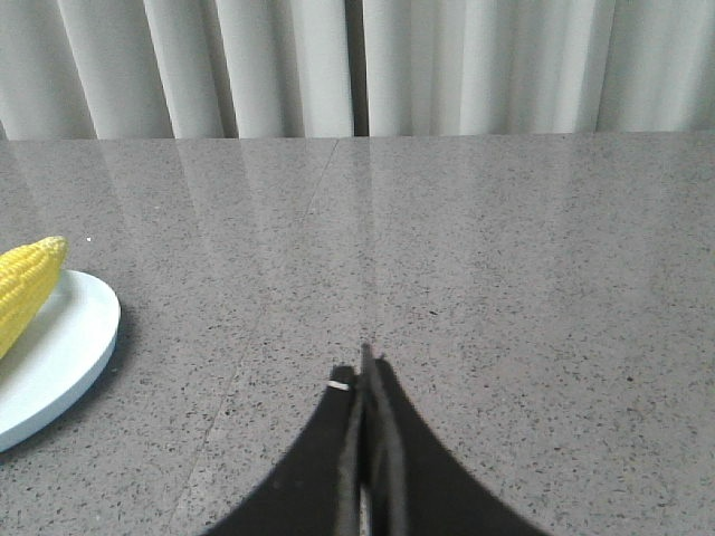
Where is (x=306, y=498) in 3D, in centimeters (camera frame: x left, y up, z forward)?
(0.6, -3.0, 6.8)

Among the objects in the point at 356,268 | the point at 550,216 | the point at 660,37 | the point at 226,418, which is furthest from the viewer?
the point at 660,37

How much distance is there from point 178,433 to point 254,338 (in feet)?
0.27

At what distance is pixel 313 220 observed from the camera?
0.52 m

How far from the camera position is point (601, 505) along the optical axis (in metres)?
0.26

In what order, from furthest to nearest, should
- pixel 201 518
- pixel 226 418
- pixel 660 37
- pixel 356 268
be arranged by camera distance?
pixel 660 37 → pixel 356 268 → pixel 226 418 → pixel 201 518

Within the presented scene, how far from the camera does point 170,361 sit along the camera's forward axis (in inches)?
14.16

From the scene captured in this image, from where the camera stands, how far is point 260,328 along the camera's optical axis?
382mm

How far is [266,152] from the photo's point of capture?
67.7 cm

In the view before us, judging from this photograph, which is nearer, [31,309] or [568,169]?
[31,309]

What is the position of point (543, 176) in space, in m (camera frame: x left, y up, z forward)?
(-0.194, 0.080, 0.566)

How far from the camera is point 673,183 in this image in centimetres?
53.5

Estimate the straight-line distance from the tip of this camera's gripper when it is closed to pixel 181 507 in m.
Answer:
0.20

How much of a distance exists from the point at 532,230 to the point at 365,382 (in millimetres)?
405

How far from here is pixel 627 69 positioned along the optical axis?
64.5 cm

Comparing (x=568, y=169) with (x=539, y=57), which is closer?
(x=568, y=169)

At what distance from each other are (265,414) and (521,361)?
6.20 inches

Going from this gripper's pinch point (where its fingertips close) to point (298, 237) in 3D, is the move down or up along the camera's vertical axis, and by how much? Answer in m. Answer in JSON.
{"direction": "up", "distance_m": 0.048}

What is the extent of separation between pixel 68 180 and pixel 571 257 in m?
0.55

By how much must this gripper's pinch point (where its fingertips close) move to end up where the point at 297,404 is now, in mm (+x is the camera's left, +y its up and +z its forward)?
(36, -55, 202)

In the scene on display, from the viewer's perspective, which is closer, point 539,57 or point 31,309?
point 31,309

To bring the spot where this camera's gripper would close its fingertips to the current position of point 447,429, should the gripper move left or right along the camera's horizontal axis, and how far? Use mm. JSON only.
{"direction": "right", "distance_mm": 47}

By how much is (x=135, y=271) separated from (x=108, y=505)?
0.22m

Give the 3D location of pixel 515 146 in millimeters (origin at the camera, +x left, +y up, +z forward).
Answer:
(-188, 126, 643)

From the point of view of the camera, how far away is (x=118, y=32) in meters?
0.68

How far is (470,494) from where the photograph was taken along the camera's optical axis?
2.71 inches
